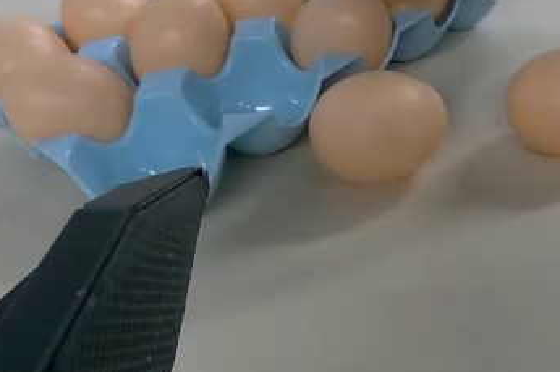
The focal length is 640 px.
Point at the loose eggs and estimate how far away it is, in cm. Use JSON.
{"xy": [376, 126], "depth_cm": 21.1}
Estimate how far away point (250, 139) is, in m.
0.223
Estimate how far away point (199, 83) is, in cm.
23.9
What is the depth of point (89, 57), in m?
0.250
